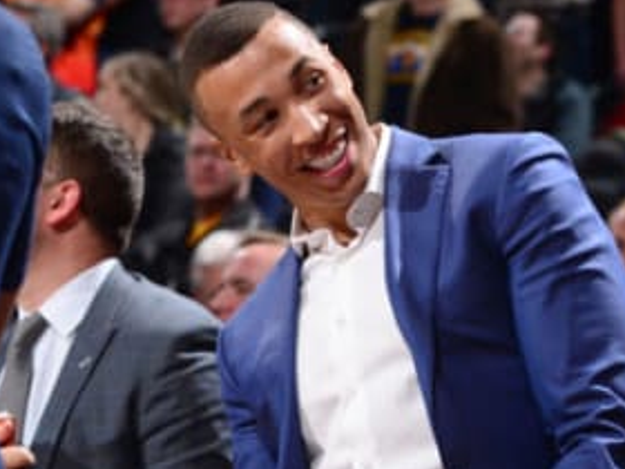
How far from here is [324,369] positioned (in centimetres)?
373

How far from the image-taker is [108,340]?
4.63 meters

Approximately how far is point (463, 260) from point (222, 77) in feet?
1.79

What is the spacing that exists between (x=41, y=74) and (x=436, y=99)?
6.11 m

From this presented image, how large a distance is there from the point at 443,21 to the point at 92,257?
17.0 ft

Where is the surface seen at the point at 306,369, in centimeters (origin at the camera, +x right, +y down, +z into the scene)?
(-1, 21, 376)

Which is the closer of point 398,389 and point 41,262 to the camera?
point 398,389

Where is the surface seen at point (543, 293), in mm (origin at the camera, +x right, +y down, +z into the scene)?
(341, 88, 3584)

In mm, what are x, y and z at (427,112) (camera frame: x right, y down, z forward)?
(407, -431, 8613)

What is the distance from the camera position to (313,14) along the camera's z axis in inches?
521

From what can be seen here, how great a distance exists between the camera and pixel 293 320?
380cm

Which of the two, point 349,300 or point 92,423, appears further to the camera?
point 92,423

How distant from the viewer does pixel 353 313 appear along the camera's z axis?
3734 millimetres

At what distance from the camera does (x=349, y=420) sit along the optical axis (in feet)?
12.1

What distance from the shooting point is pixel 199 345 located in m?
4.66

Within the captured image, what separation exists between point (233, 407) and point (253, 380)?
125 millimetres

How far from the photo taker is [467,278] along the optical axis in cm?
364

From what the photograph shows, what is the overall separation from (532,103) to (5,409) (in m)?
6.69

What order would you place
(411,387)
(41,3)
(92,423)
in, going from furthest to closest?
(41,3)
(92,423)
(411,387)

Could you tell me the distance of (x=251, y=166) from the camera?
3.96 meters

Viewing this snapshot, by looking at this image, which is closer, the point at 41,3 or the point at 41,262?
the point at 41,262

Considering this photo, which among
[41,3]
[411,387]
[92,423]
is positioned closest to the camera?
[411,387]

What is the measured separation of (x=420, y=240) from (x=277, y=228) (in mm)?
5164
